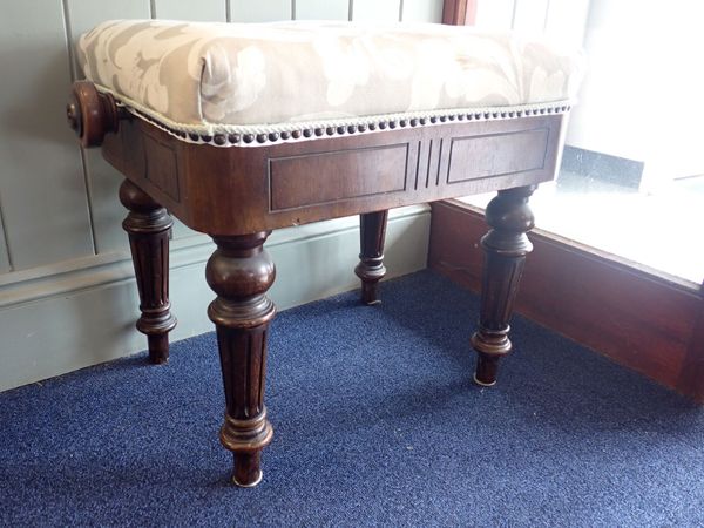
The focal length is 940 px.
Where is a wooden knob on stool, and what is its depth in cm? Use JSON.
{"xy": [92, 114], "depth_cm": 112.9}
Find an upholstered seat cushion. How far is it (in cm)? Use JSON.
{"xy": [317, 73], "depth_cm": 102.2}
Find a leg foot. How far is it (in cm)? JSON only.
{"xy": [243, 345], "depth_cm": 112.7}
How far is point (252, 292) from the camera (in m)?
1.094
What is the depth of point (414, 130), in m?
1.132
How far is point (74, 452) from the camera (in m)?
1.298
